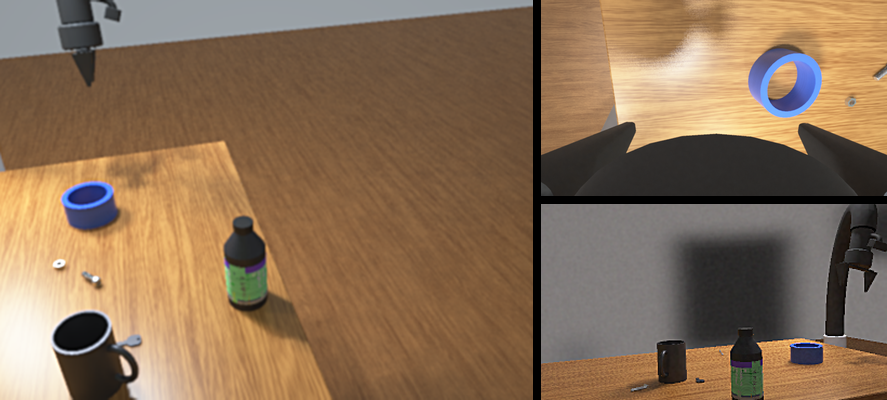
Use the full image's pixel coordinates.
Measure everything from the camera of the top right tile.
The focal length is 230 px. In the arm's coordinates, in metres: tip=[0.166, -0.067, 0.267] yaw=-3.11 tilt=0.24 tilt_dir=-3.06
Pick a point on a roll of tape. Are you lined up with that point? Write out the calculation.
Roll of tape: at (800, 89)
Spot straight below the gripper: (682, 58)
Gap right in the image ≈ 0.185 m
Gap up in the image ≈ -0.054 m
Image right, in the arm's axes = (cos(yaw), sin(yaw)) = (cos(-3.11), sin(-3.11)) = (-1.000, -0.032)
Image up, in the arm's axes = (-sin(yaw), cos(yaw)) = (0.032, -1.000)
Move = gap right · image right + gap up · image up = 0.185 · (-1.000, -0.032) + (-0.054) · (0.032, -1.000) = (-0.187, 0.048) m
Target = tip + move = (0.166, -0.067) + (-0.187, 0.048) = (-0.021, -0.019) m
Distance to move = √((-0.187)² + 0.048²) = 0.193 m
Lined up (within 0.02 m)? 0.193 ≥ 0.02, so no
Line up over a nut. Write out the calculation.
Nut: at (852, 102)
Spot straight below the gripper: (682, 58)
Gap right in the image ≈ 0.307 m
Gap up in the image ≈ -0.092 m
Image right, in the arm's axes = (cos(yaw), sin(yaw)) = (cos(-3.11), sin(-3.11)) = (-1.000, -0.032)
Image up, in the arm's axes = (-sin(yaw), cos(yaw)) = (0.032, -1.000)
Move = gap right · image right + gap up · image up = 0.307 · (-1.000, -0.032) + (-0.092) · (0.032, -1.000) = (-0.310, 0.082) m
Target = tip + move = (0.166, -0.067) + (-0.310, 0.082) = (-0.144, 0.015) m
Distance to move = √((-0.310)² + 0.082²) = 0.321 m
Lined up before moving (within 0.02 m)? 0.321 ≥ 0.02, so no
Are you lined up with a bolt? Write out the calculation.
Bolt: at (880, 74)
Spot straight below the gripper: (682, 58)
Gap right in the image ≈ 0.347 m
Gap up in the image ≈ -0.040 m
Image right, in the arm's axes = (cos(yaw), sin(yaw)) = (cos(-3.11), sin(-3.11)) = (-1.000, -0.032)
Image up, in the arm's axes = (-sin(yaw), cos(yaw)) = (0.032, -1.000)
Move = gap right · image right + gap up · image up = 0.347 · (-1.000, -0.032) + (-0.040) · (0.032, -1.000) = (-0.348, 0.029) m
Target = tip + move = (0.166, -0.067) + (-0.348, 0.029) = (-0.182, -0.038) m
Distance to move = √((-0.348)² + 0.029²) = 0.349 m
Lined up (within 0.02 m)? 0.349 ≥ 0.02, so no
